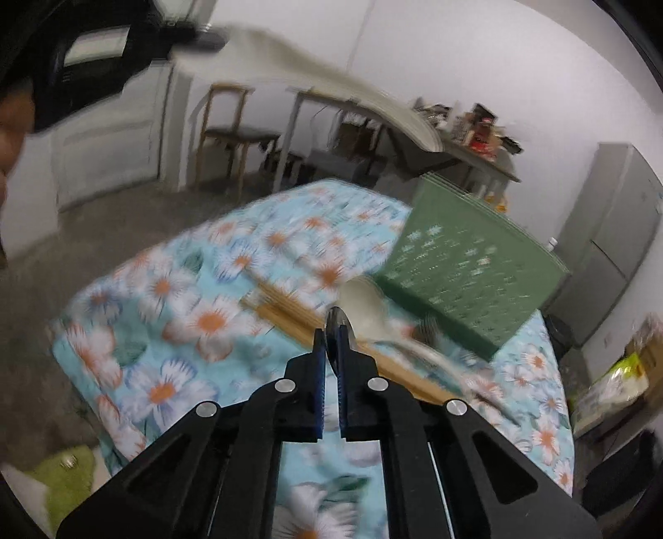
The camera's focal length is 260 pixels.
How far does the surface at (390, 200) sit from the surface at (382, 419) in mm? Leave out the unit. -> 542
State how much farther from the camera the surface at (458, 311) is than the surface at (230, 478). Measure in mm. Leave out the unit. -> 220
The surface at (184, 355) — depth in mm? Leave out the unit. -> 165
which one closer to camera, the surface at (523, 415) or the surface at (382, 419)? -> surface at (382, 419)
Camera distance of the surface at (390, 200) in mm? Leave out the unit. -> 550
I'd like the distance from the camera to the surface at (323, 469). Measure in mm. Leave out the unit. -> 131
